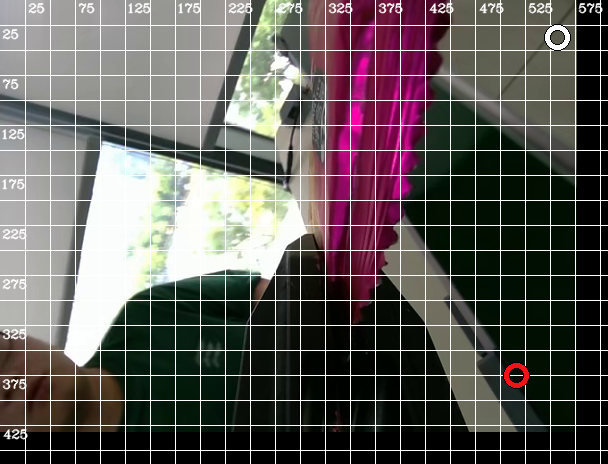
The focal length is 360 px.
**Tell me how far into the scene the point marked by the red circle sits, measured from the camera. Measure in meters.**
0.156 m

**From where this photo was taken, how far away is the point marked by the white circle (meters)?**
0.235 m

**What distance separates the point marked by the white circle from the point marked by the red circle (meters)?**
0.223 m

